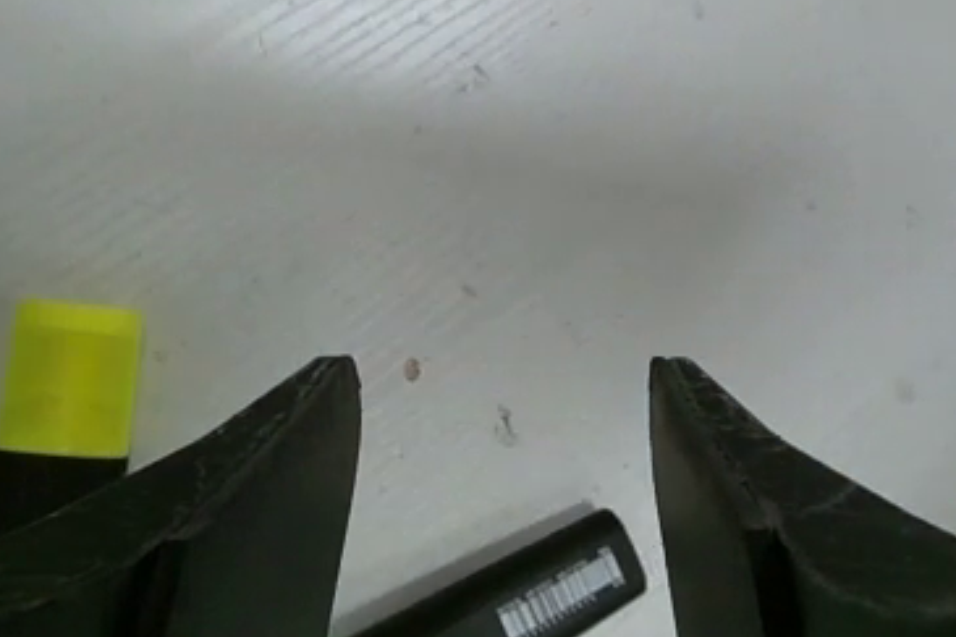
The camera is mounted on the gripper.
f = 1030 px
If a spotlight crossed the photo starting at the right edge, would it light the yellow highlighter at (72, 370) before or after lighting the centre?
After
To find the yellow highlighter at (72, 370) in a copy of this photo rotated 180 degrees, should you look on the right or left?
Right
